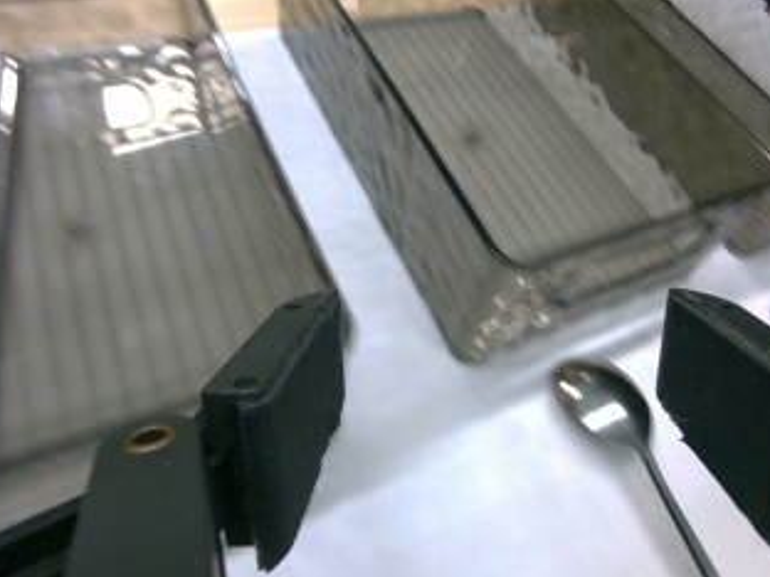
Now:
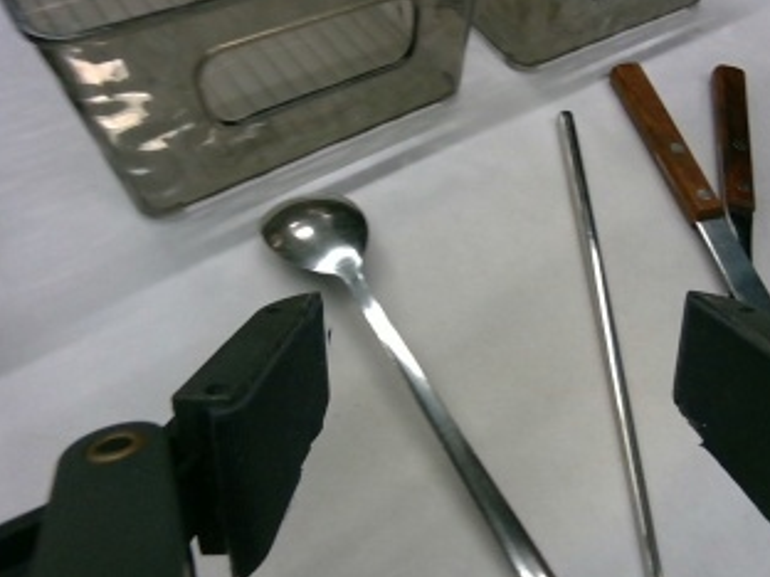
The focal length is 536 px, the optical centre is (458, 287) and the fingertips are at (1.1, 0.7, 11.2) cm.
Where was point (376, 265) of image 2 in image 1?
[650, 436]
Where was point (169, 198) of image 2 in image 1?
[480, 348]
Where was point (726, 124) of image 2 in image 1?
out of view
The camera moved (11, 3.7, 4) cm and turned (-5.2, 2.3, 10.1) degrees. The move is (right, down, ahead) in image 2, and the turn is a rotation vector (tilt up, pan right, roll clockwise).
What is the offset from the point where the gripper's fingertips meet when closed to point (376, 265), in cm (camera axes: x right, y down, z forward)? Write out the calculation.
Same point in image 1: (650, 436)
Lens distortion: small
Corrected for the turn = (650, 436) rotated by (5.2, -2.3, -10.1) degrees = (641, 351)
Shift in x = 641 - 376 = 265 px
Pixels from centre = 641 - 458 = 183 px
Depth = (focal length * move right - pixels from centre * move ahead) / shift = (536 * 11 - 183 * 4) / 265 = (5896 - 732) / 265 = 5164 / 265 = 19.5 cm
Right of the camera = (x - centre x) * depth / focal length = (376 - 458) * 19.5 / 536 = -3.0 cm
Down from the camera = (y - centre y) * depth / focal length = (265 - 287) * 19.5 / 536 = -0.8 cm
Offset = (right, down, depth) - fingertips = (-3.0, -0.8, 19.5) - (1.1, 0.7, 11.2) = (-4.1, -1.5, 8.3) cm
Would closing now pinch that exact spot? no
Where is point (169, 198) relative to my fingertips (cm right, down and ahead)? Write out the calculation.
Same point in image 1: (480, 348)
Lens distortion: small
Corrected for the turn = (480, 348) rotated by (5.2, -2.3, -10.1) degrees = (465, 296)
Shift in x = 465 - 169 = 296 px
Pixels from centre = 465 - 458 = 7 px
Depth = (focal length * move right - pixels from centre * move ahead) / shift = (536 * 11 - 7 * 4) / 296 = (5896 - 28) / 296 = 5868 / 296 = 19.8 cm
Right of the camera = (x - centre x) * depth / focal length = (169 - 458) * 19.8 / 536 = -10.7 cm
Down from the camera = (y - centre y) * depth / focal length = (198 - 287) * 19.8 / 536 = -3.3 cm
Offset = (right, down, depth) - fingertips = (-10.7, -3.3, 19.8) - (1.1, 0.7, 11.2) = (-11.8, -4.0, 8.6) cm
Would closing now pinch that exact spot? no
